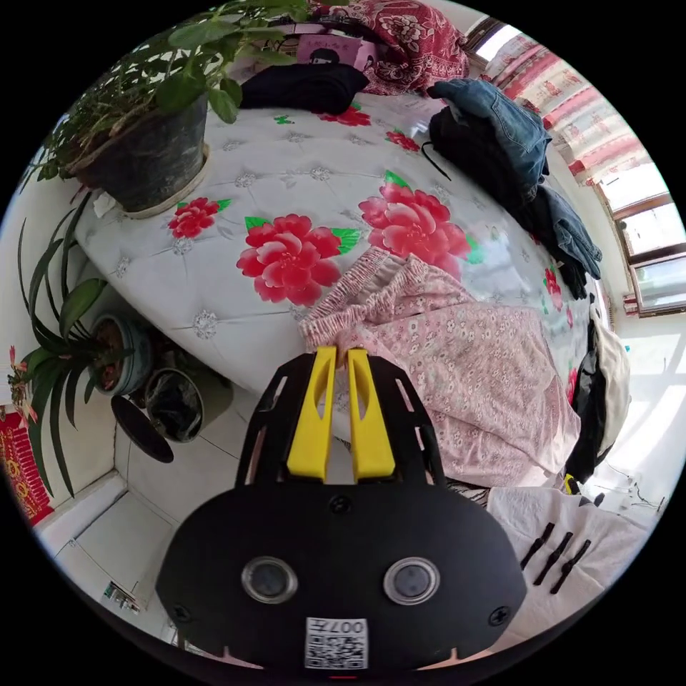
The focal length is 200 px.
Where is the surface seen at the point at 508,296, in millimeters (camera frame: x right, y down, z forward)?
(319, -102, 307)

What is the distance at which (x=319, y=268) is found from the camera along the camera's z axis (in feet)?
0.74

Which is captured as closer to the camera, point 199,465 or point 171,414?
point 171,414

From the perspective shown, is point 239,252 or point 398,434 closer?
point 398,434

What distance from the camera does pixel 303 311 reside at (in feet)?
0.71

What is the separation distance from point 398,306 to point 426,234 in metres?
0.16

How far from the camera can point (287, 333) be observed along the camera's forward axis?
21.2 cm

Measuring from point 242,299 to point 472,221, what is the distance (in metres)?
0.42

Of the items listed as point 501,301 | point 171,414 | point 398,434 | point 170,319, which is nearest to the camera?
point 398,434

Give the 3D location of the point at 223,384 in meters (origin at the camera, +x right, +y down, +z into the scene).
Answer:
(-0.549, 0.160, 0.802)

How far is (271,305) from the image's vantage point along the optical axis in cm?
20.9

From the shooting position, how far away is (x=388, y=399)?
86mm

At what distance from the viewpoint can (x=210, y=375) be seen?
73.2 centimetres

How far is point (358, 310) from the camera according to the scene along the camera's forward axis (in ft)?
0.59

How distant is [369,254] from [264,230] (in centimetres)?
13.5

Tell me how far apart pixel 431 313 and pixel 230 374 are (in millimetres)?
241

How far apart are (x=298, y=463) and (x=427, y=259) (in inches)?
11.63

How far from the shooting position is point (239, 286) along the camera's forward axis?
0.20m

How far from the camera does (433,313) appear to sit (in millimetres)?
213

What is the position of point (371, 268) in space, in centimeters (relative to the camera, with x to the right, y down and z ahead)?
(2.7, -8.4, 20.0)

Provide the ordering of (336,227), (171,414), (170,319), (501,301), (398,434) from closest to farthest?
(398,434)
(170,319)
(336,227)
(501,301)
(171,414)

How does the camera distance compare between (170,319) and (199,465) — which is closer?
(170,319)
